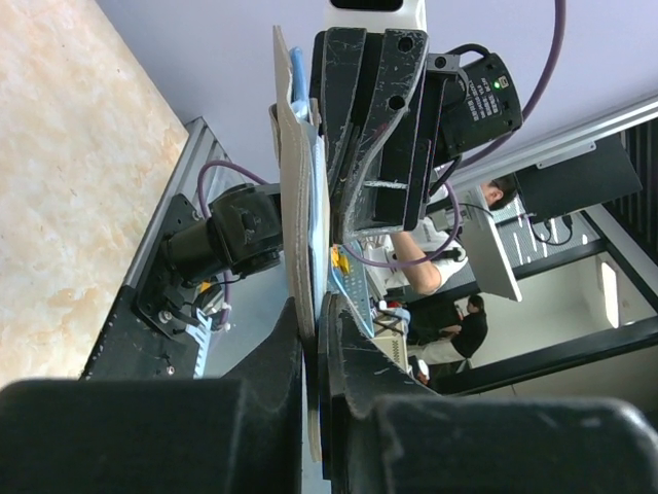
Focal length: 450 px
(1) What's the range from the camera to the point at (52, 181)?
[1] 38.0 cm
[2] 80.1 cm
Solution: 1
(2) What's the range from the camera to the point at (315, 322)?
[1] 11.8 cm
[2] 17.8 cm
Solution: 1
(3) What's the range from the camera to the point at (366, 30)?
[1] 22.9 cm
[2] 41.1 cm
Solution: 1
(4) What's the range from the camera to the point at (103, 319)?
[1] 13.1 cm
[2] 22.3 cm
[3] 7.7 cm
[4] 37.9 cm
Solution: 4
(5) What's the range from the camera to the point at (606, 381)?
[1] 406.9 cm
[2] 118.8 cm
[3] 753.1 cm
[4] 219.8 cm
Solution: 1
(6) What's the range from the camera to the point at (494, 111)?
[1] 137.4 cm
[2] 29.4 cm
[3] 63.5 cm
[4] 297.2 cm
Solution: 2
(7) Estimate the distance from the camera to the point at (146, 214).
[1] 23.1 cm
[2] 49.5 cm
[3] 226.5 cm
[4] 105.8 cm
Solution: 2
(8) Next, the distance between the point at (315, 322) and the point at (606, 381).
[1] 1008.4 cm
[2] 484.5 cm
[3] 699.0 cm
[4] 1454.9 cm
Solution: 2
